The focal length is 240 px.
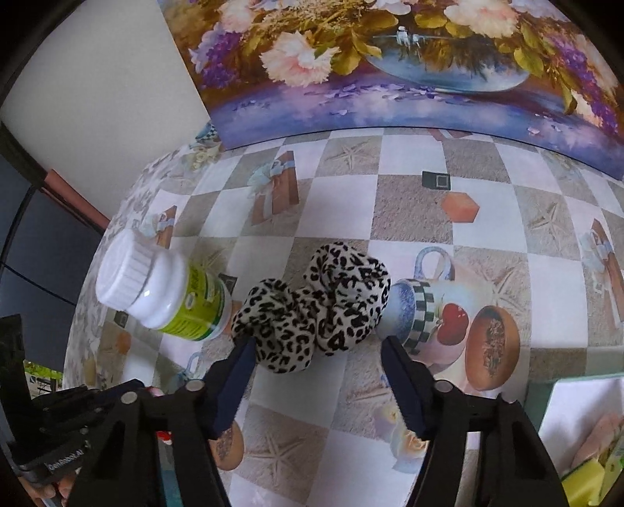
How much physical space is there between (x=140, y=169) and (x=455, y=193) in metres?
0.744

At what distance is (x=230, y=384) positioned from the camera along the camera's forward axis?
83 mm

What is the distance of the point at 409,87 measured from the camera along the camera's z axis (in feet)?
0.570

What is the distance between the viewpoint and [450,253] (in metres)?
0.147

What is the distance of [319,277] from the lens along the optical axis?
14.4 centimetres

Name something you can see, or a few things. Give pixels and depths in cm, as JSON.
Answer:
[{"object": "leopard scrunchie", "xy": [312, 307], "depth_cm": 13.0}]

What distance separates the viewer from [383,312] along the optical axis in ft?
0.489

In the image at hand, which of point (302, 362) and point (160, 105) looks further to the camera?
point (160, 105)

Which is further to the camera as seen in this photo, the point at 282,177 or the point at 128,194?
the point at 128,194

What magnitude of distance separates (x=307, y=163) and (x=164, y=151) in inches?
17.69

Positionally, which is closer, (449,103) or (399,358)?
(399,358)

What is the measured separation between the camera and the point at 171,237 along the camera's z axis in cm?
26.5

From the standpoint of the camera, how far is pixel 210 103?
24.6cm

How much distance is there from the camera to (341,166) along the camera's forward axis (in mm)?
214

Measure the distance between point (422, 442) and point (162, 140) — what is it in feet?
2.167

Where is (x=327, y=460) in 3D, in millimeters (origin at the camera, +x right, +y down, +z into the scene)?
(7, 120, 120)

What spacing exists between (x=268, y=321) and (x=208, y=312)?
0.065m

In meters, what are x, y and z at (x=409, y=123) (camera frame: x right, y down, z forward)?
(0.100, -0.163, 0.206)
